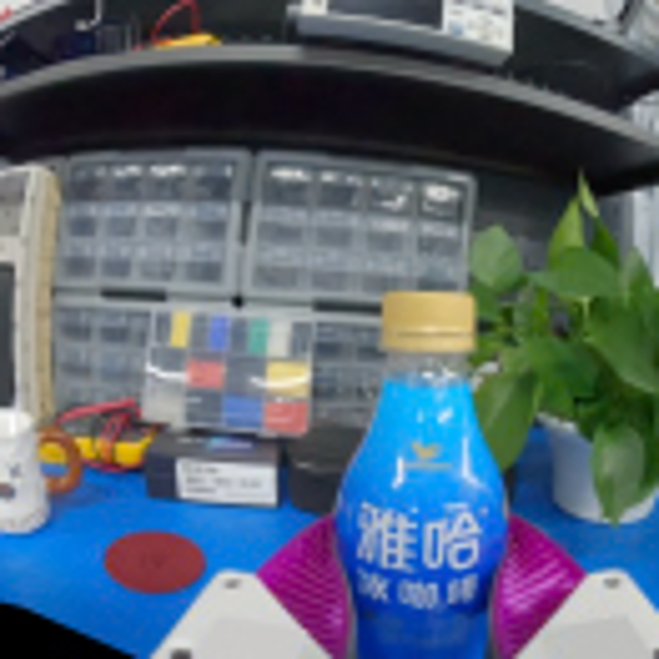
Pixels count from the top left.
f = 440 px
Hey, which is nearer the camera, the spot at (364, 118) or the blue plastic bottle at (425, 530)? If something is missing from the image, reply 'can't see it'.
Answer: Comparing the spot at (364, 118) with the blue plastic bottle at (425, 530), the nearer to the camera is the blue plastic bottle at (425, 530).
Give a pixel on the blue tabletop, and its distance along the optical axis in cm. If something is missing from the image, reply 'can't see it'.
Answer: (103, 530), 33 centimetres
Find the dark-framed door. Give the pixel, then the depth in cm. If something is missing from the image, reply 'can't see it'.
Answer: can't see it
